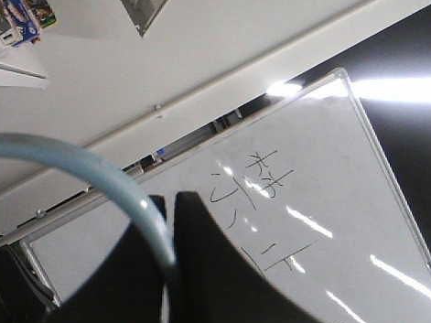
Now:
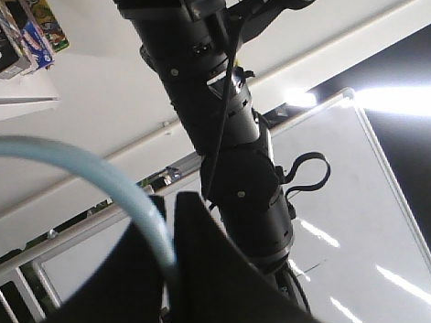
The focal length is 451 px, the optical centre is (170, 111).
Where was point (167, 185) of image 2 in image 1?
[157, 165]
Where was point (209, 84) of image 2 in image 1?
moved
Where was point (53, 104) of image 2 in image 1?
[41, 83]
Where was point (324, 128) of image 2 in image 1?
[315, 108]
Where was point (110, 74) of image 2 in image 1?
[100, 56]
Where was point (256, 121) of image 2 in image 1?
moved
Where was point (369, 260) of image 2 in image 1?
[358, 243]
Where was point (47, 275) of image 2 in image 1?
[35, 255]
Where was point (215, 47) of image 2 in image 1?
moved
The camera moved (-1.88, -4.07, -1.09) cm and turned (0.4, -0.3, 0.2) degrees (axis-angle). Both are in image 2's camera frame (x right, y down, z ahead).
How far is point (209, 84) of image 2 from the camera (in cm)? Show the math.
Match in image 1: it moved, so can't triangulate
Depth by eye ~ 31.8 cm
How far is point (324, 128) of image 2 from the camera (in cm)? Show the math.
Match in image 1: (315, 108)
Lens distortion: small
Without the rotation = (315, 108) rotated by (-0.4, 0.3, -0.2) degrees = (318, 111)
Disparity in y = 111 - 128 = -17 px
Pixels from centre = 111 - 111 = 0 px
Depth = (focal length * move down - pixels from centre * move ahead) / disparity = (451 * (-4.07) - 0 * (-1.09)) / (-17) = (-1835.57 - 0) / (-17) = -1835.57 / (-17) = 108.0 cm
